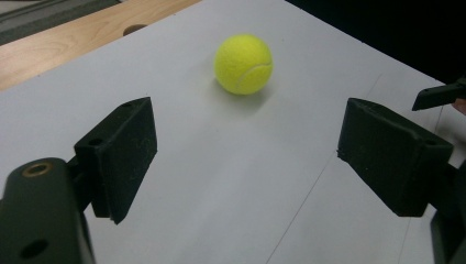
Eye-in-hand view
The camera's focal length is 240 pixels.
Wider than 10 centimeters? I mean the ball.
No.
